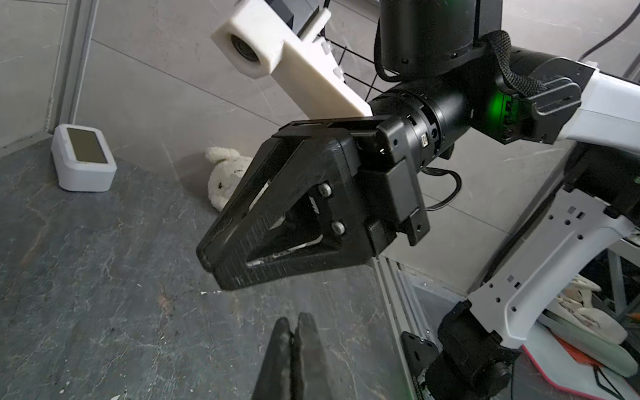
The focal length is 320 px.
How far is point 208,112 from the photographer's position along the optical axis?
2.144 feet

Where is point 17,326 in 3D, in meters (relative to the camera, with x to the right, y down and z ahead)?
(-0.314, 0.121, 0.330)

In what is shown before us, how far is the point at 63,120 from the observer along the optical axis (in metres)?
0.619

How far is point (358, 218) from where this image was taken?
161mm

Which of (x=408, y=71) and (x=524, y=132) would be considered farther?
(x=524, y=132)

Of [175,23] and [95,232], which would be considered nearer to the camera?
[95,232]

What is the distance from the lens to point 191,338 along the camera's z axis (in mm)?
416

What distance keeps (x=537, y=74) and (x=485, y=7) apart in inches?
2.12

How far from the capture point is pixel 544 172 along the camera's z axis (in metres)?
0.743

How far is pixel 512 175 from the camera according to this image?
2.439 ft

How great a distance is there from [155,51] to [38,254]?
15.65 inches

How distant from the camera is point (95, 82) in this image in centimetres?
61.3

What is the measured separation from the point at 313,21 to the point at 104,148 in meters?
0.565

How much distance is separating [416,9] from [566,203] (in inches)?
13.61

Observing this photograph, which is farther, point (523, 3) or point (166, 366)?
point (523, 3)

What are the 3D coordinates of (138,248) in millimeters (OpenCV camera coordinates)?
(-276, 66, 481)

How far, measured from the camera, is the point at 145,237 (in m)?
0.506

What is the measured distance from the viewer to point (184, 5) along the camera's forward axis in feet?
1.839

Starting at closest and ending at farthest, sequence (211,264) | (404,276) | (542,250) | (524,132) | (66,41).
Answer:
(211,264)
(524,132)
(542,250)
(66,41)
(404,276)

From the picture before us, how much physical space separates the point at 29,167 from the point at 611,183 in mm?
803

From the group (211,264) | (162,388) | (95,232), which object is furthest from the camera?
(95,232)

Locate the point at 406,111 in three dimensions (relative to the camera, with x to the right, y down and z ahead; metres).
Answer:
(0.049, -0.049, 0.187)

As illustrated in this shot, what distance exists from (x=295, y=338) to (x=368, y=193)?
80 mm
